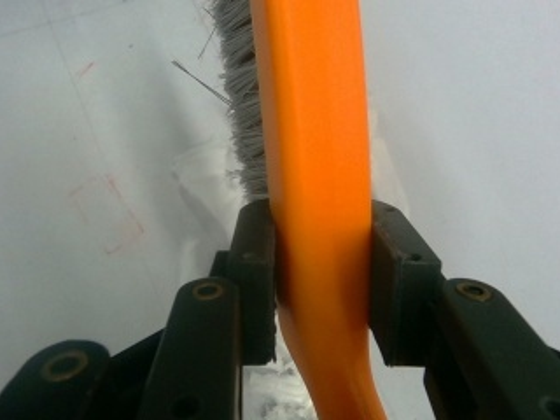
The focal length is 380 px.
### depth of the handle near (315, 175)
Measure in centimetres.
8.5cm

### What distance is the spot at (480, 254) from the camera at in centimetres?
23.5cm

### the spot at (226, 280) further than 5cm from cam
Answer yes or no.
yes

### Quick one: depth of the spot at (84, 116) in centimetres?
23.0cm

